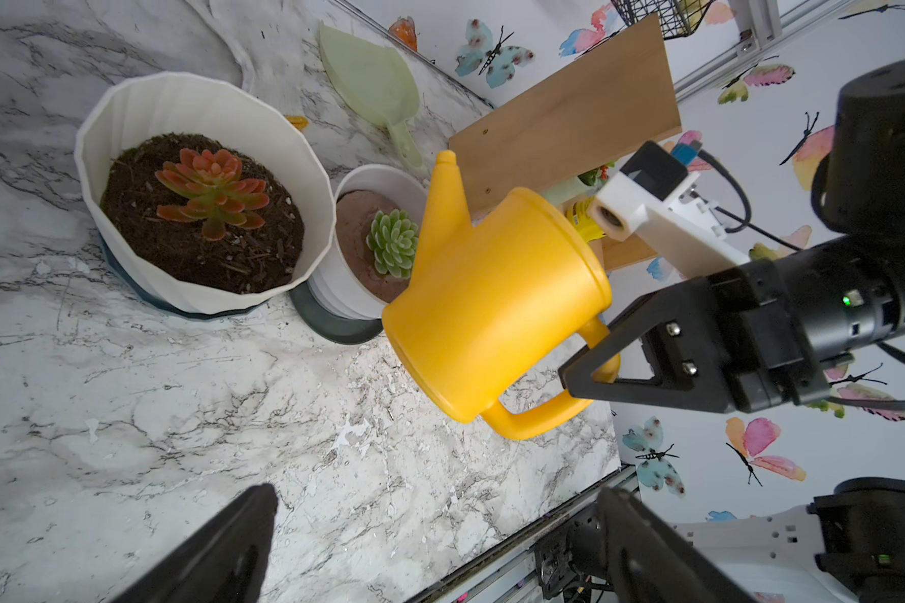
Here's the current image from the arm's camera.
vertical offset, wrist-cam image, gripper line to the reddish succulent at [210, 189]
Measure in cm. A rough figure will do. -> The reddish succulent at [210, 189] is 5 cm up.
whats the distance gripper tips -> the green succulent at [391, 242]
Measure in cm. A rough figure will do. -> Something like 25 cm.
does the gripper need to shift right to line up with the reddish succulent at [210, 189]
Return a boolean. -> false
Give the depth of the reddish succulent at [210, 189] relative to the camera. Measure in cm. A rough figure will do. -> That's 22 cm.
